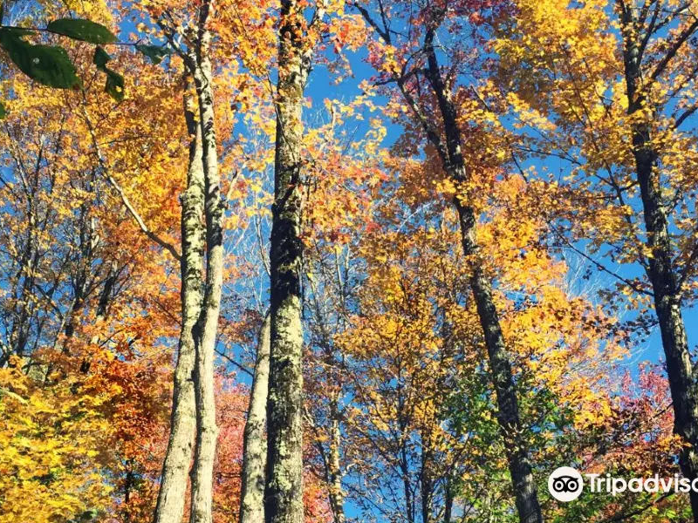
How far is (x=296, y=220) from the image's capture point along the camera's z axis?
22.8 ft

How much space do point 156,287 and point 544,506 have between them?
552 inches

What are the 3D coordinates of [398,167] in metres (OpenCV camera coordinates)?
(1.30, -2.47, 15.28)

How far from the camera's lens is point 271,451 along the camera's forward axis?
19.0ft

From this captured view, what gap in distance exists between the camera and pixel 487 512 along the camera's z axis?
371 inches

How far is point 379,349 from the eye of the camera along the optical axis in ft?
36.4

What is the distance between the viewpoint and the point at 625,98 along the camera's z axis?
35.2ft

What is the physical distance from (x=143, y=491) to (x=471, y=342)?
13472 millimetres

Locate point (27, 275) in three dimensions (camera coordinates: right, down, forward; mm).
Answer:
(-8681, 366, 15689)

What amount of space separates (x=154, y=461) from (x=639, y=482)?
17.4 m

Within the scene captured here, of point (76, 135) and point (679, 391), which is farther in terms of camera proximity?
point (76, 135)

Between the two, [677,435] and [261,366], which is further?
[261,366]

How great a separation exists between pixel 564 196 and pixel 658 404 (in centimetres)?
942

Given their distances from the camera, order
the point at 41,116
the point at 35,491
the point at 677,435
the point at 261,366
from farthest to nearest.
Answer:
the point at 41,116 → the point at 261,366 → the point at 35,491 → the point at 677,435

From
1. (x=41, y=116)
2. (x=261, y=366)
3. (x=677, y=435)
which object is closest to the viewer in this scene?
(x=677, y=435)

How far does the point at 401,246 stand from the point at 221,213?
428cm

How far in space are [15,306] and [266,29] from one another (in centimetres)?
1375

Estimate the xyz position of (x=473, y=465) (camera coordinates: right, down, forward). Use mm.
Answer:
(2071, 3393, 9639)

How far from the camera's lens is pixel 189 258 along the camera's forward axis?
10.1m

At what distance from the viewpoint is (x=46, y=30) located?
3.62 feet

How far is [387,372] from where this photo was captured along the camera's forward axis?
34.8 ft

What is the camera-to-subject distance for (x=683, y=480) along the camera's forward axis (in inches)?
324

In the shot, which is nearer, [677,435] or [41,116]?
[677,435]
